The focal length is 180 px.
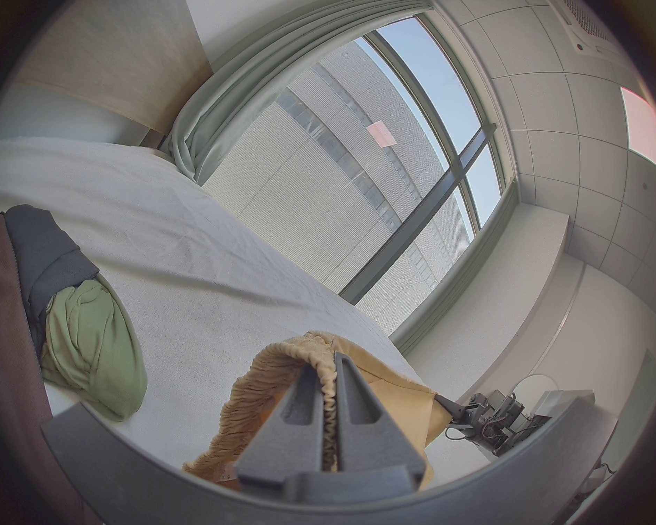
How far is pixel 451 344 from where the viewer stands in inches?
61.64

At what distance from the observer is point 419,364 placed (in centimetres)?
167.1

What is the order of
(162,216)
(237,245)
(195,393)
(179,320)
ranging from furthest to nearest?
(237,245)
(162,216)
(179,320)
(195,393)

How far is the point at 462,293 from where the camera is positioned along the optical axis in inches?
68.72

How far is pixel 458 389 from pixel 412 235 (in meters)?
1.566

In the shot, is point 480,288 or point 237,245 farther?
point 480,288

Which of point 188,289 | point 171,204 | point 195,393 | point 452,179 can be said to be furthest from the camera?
point 452,179

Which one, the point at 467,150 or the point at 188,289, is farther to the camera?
the point at 467,150

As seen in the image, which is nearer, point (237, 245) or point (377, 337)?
point (237, 245)

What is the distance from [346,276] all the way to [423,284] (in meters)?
0.840

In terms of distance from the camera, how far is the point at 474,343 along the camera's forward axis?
4.622 ft

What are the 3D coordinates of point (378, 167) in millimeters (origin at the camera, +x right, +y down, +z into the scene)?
(373, -692, 1194)

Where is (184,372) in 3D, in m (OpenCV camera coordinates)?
(-0.168, 0.131, 0.154)

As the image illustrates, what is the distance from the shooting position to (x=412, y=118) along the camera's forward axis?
1105 millimetres

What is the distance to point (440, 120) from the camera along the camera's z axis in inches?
43.33

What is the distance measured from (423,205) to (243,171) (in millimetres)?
1406

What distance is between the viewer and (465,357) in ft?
4.601

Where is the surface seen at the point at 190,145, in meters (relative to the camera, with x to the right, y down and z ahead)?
(-0.655, -0.557, 0.623)

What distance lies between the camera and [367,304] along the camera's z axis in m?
1.504

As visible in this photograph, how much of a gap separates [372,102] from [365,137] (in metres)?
0.276

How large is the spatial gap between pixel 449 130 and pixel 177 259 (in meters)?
2.105

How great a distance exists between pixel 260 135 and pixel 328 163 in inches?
17.70

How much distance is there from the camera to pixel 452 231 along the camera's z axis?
1.570m
